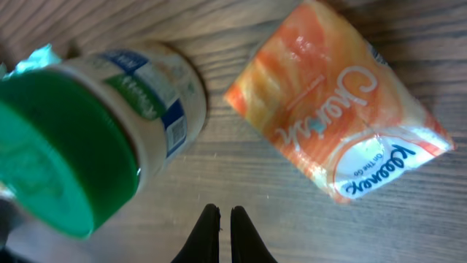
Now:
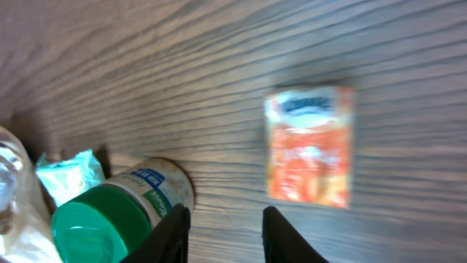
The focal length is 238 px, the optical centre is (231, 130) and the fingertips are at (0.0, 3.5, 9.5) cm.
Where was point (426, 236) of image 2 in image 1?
out of view
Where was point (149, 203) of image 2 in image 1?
[118, 95]
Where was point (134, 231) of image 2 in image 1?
[84, 139]
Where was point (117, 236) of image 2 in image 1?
[45, 144]
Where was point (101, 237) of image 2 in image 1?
[33, 152]
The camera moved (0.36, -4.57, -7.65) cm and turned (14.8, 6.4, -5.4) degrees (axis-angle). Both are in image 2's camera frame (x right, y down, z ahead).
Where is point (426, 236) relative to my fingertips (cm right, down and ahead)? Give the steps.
In image 1: out of view, so can't triangulate
Depth by eye ≈ 16.0 cm
Right of the camera ≈ 13.3 cm
Down from the camera ≈ 7.2 cm
Offset = (right, down, depth) - fingertips = (13.3, 7.2, 16.0) - (0.0, 3.5, 9.5) = (13.3, 3.7, 6.5) cm
Would closing now pinch that exact spot? no
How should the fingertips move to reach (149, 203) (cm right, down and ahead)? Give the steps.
In image 1: (118, 95)
Lens distortion: small
Corrected for the turn = (118, 95) rotated by (-14.8, -6.4, 5.4) degrees = (86, 144)
Parallax in x = 86 - 149 = -63 px
Pixels from centre = 86 - 231 = -145 px
Depth = (focal length · move right - pixels from centre · move ahead) / parallax = (238 · 0.36 - (-145) · (-7.65)) / (-63) = (85.68 - 1109.25) / (-63) = -1023.57 / (-63) = 16.2 cm
Right of the camera = (x - centre x) · depth / focal length = (149 - 231) · 16.2 / 238 = -5.6 cm
Down from the camera = (y - centre y) · depth / focal length = (203 - 130) · 16.2 / 238 = 5.0 cm
Offset = (right, down, depth) - fingertips = (-5.6, 5.0, 16.2) - (0.0, 3.5, 9.5) = (-5.6, 1.5, 6.7) cm
Would closing now pinch that exact spot? no
